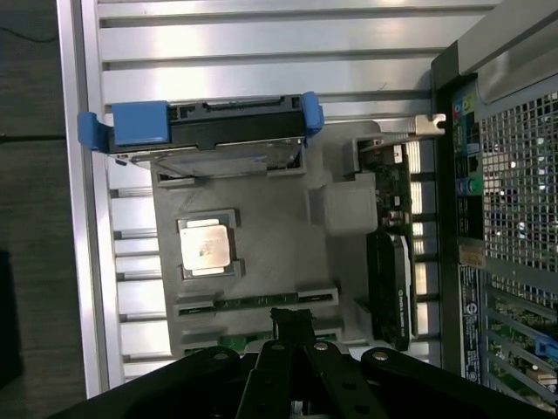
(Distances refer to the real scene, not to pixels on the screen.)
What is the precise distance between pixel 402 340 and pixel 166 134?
0.716 feet

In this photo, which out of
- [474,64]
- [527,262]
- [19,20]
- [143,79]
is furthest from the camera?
[19,20]

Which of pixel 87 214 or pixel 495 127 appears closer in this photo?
pixel 495 127

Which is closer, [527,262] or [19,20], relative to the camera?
[527,262]

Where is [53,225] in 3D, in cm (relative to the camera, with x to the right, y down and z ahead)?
(-75.4, 4.0, 114.1)

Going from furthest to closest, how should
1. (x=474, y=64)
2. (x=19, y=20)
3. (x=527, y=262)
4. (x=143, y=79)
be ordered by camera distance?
1. (x=19, y=20)
2. (x=143, y=79)
3. (x=474, y=64)
4. (x=527, y=262)

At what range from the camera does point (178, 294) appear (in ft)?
1.055

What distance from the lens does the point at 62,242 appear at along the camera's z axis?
3.747 feet

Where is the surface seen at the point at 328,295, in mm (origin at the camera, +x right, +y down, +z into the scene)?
(45, 74, 309)

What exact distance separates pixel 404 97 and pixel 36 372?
142.3 centimetres

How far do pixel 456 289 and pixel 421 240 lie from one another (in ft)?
0.180

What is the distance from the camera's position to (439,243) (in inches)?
12.91

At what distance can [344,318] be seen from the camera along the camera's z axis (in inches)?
12.85

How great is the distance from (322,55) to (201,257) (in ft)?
0.730

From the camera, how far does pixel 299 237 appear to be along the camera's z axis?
1.058ft

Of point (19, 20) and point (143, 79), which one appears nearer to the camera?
point (143, 79)

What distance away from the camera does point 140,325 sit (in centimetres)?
32.9

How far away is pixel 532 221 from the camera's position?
0.750ft

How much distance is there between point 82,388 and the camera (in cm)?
115.9

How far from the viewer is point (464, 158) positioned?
303mm

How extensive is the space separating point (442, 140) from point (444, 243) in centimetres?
9.7

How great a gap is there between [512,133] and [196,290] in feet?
0.940

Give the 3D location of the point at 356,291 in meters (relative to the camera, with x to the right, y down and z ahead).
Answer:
(0.074, 0.074, 0.326)
